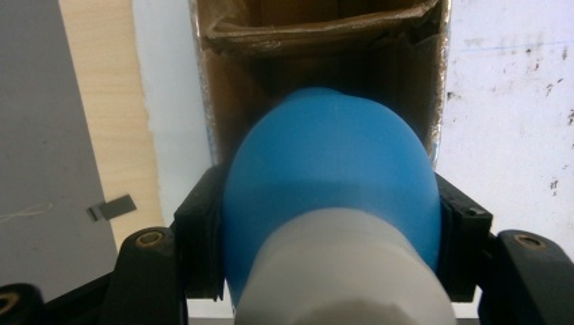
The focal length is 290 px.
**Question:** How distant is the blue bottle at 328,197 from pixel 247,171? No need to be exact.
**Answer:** 24 mm

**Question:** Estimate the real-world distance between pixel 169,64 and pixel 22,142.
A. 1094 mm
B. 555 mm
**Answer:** A

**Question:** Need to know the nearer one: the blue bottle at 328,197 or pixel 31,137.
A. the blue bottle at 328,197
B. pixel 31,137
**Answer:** A

